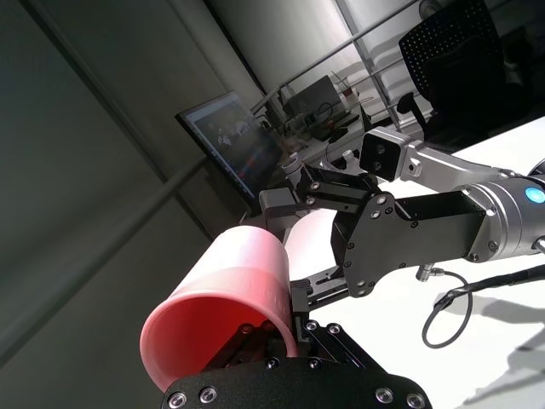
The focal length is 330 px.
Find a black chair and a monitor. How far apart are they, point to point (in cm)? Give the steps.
Black chair: at (461, 51), depth ≈ 172.7 cm
Monitor: at (229, 144), depth ≈ 114.0 cm
Gap across the image ≈ 128.3 cm
Depth gap = 172.7 - 114.0 = 58.7 cm
Straight-line distance = √(gap across the image² + depth gap²) = √(128.3² + 58.7²) = 141.1 cm
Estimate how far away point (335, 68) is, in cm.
288.4
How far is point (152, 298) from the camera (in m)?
1.052
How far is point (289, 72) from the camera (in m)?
3.008
